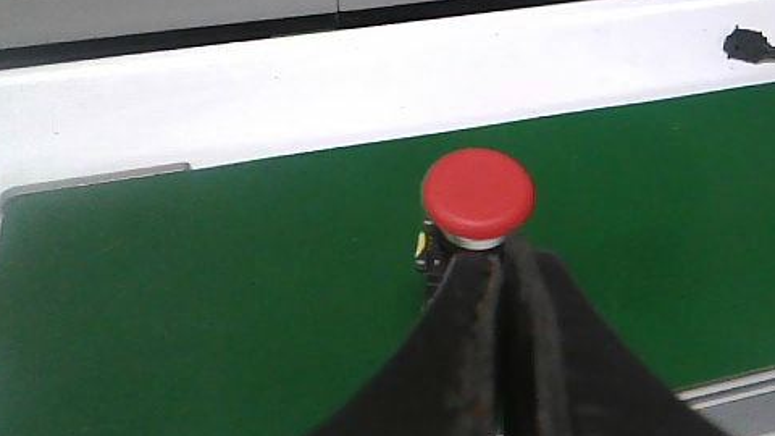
**Verify: width of the red button > 1.6 cm?**
Yes.

**Report the depth value at the green conveyor belt. Use centimetres. Digits only.**
31.0

**Give the 3D distance separating the green conveyor belt @ column 180, row 320 and the red button @ column 477, row 191. Use centimetres. Digits only.**
14.3

